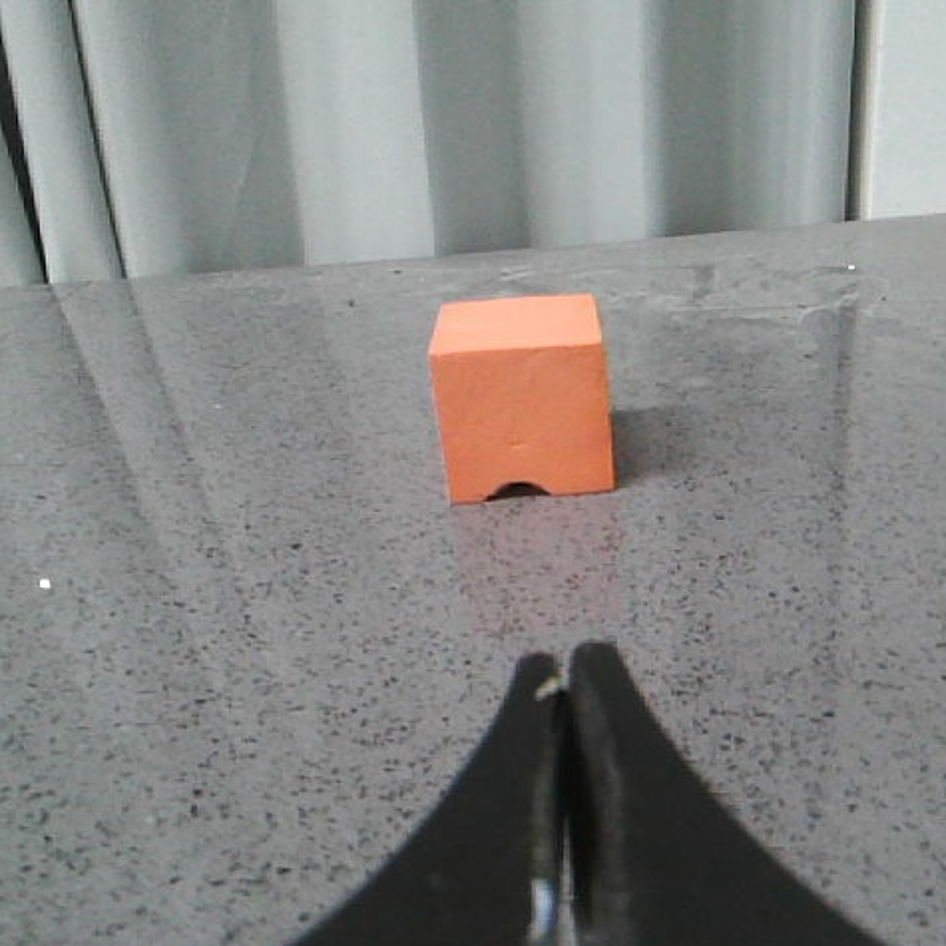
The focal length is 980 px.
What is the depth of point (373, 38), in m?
0.665
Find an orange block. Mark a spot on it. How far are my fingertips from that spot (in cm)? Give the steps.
Where the fingertips would meet: pixel (588, 724), depth ≈ 11.7 cm
Orange block: pixel (520, 397), depth ≈ 35.0 cm
Forward = object depth - fingertip depth = 35.0 - 11.7 = 23.3 cm
Right of the fingertips ≈ -1.8 cm
Down from the fingertips ≈ -5.3 cm
Straight-line distance = sqrt(forward^2 + right^2 + down^2) = sqrt(23.3^2 + (-1.8)^2 + (-5.3)^2) = 24.0 cm
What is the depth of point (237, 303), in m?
0.642
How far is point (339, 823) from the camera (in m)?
0.229
